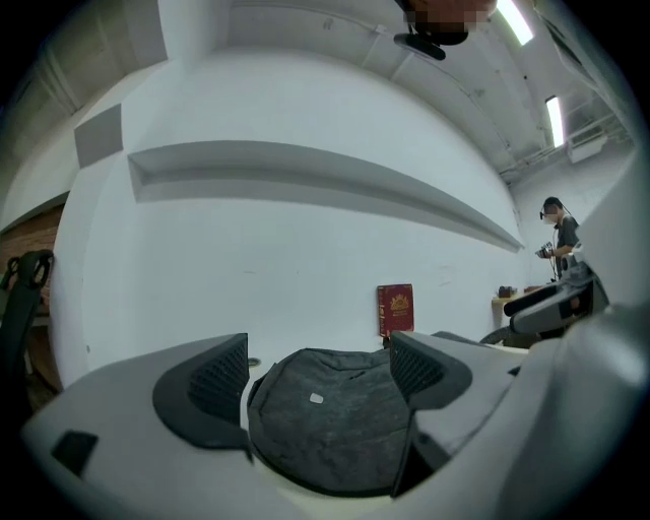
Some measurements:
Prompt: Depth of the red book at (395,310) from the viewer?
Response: approximately 24.4 inches

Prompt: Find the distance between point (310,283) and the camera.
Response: approximately 22.8 inches

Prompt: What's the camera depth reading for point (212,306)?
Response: approximately 18.1 inches

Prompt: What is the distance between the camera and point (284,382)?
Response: approximately 9.2 inches

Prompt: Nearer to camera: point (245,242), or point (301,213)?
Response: point (245,242)

